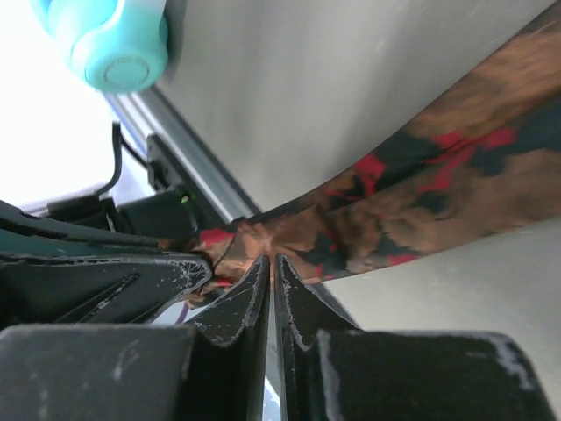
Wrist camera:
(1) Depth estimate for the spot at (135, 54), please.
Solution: Around 245 millimetres.
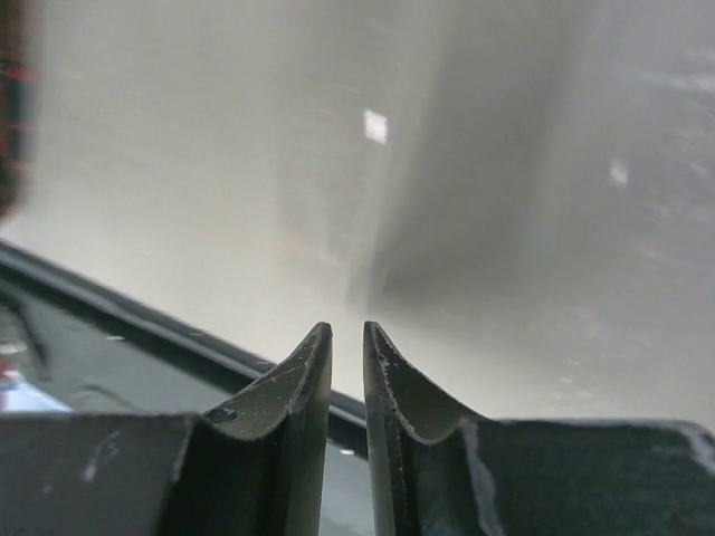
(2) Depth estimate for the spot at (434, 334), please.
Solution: Around 152 millimetres.
